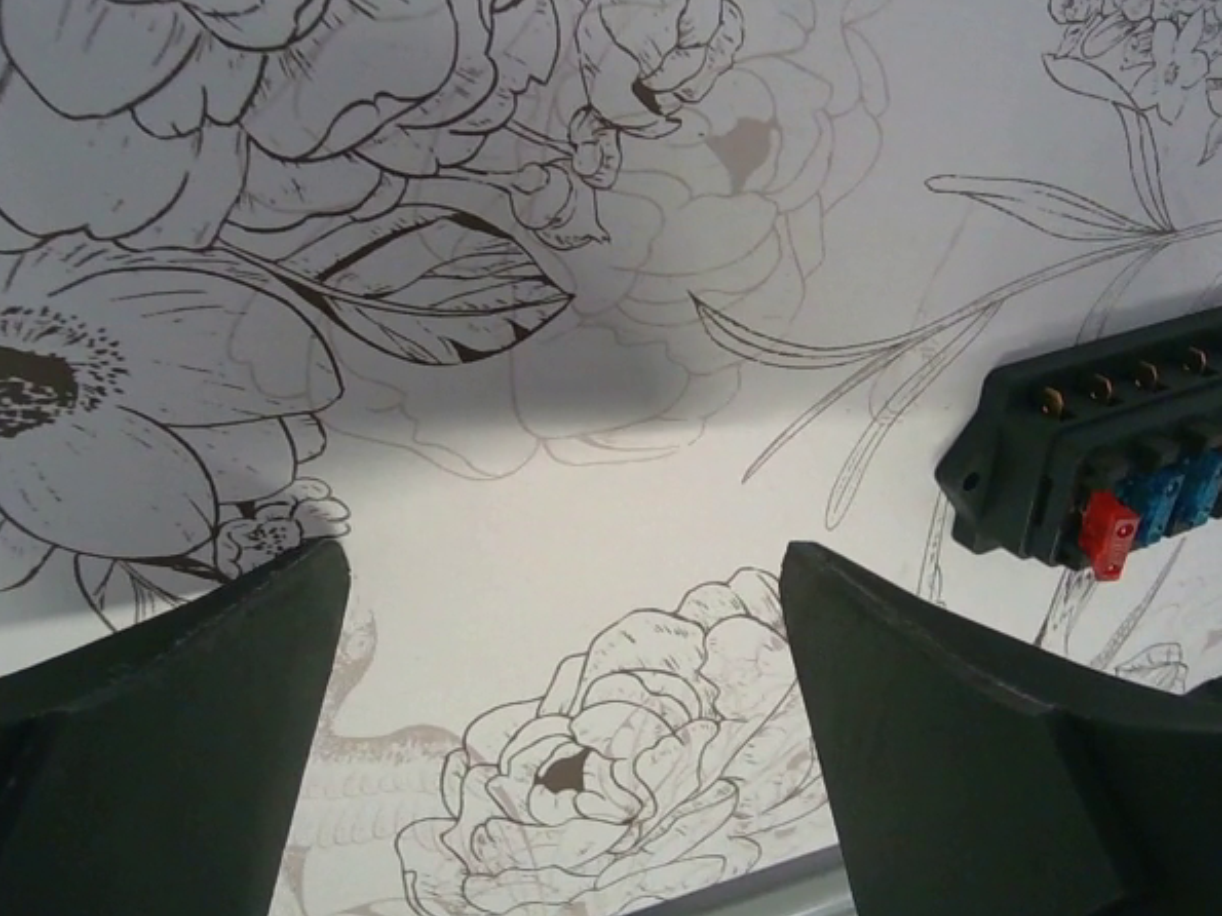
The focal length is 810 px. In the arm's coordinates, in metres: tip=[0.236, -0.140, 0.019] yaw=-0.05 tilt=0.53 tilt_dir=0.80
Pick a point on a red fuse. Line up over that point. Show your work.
Red fuse: at (1110, 522)
Spot straight below the gripper: (505, 511)
Gap right in the picture ~ 0.129 m
Gap up in the picture ~ -0.010 m
Picture right, in the arm's axes = (cos(yaw), sin(yaw)) = (cos(-0.05), sin(-0.05)) = (0.999, -0.050)
Picture up, in the arm's axes = (-sin(yaw), cos(yaw)) = (0.050, 0.999)
Move = gap right * picture right + gap up * picture up = 0.129 * (0.999, -0.050) + (-0.010) * (0.050, 0.999) = (0.128, -0.016) m
New position = tip + move = (0.236, -0.140) + (0.128, -0.016) = (0.364, -0.156) m
Distance to move = sqrt(0.128**2 + (-0.016)**2) = 0.129 m
Lined up already (within 0.02 m)? 0.129 >= 0.02, so no
